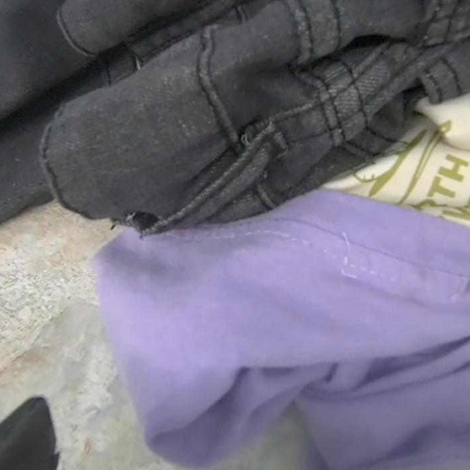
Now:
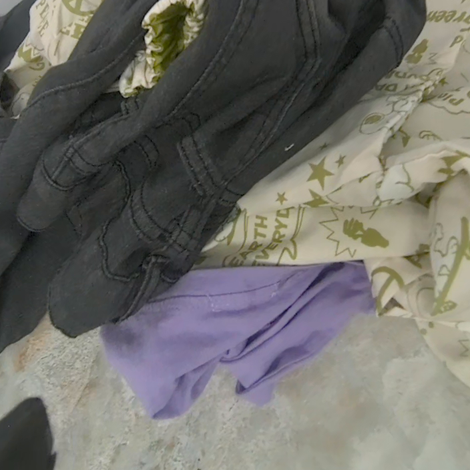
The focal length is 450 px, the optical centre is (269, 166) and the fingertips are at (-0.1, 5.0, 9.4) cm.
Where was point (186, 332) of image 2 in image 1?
[283, 290]
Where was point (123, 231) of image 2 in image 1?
[266, 13]
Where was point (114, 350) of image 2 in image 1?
[121, 278]
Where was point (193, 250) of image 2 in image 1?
[351, 138]
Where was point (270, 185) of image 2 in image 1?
out of view
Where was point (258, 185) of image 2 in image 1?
out of view
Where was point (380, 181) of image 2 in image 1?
out of view
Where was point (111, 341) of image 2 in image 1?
[117, 265]
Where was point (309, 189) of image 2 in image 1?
out of view
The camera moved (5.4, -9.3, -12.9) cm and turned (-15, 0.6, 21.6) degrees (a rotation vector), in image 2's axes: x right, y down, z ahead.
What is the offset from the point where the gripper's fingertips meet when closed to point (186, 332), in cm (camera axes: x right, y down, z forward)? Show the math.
In image 1: (283, 290)
Lens distortion: small
Corrected for the turn = (283, 290) rotated by (15, -0.6, -21.6) degrees = (300, 159)
Disparity in y = 159 - 332 = -173 px
Pixels from centre = 159 - 166 = -7 px
Depth = (focal length × move down - pixels from centre × move ahead) / disparity = (450 × (-9.3) - (-7) × (-12.9)) / (-173) = (-4185 - 90.3) / (-173) = -4275.3 / (-173) = 24.7 cm
Right of the camera ≈ -4.5 cm
Down from the camera ≈ 8.6 cm
From the fingertips = (right, down, depth) - fingertips = (-4.5, 8.6, 24.7) - (-0.1, 5.0, 9.4) = (-4.4, 3.6, 15.3) cm
Between the fingers? no
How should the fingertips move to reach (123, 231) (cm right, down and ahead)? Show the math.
In image 1: (266, 13)
Lens distortion: small
Corrected for the turn = (266, 13) rotated by (15, -0.6, -21.6) degrees = (173, -117)
Disparity in y = -117 - 231 = -348 px
Pixels from centre = -117 - 166 = -283 px
Depth = (focal length × move down - pixels from centre × move ahead) / disparity = (450 × (-9.3) - (-283) × (-12.9)) / (-348) = (-4185 - 3650.7) / (-348) = -7835.7 / (-348) = 22.5 cm
Right of the camera ≈ -7.3 cm
Down from the camera ≈ 3.0 cm
From the fingertips = (right, down, depth) - fingertips = (-7.3, 3.0, 22.5) - (-0.1, 5.0, 9.4) = (-7.2, -2.0, 13.1) cm
Between the fingers? no
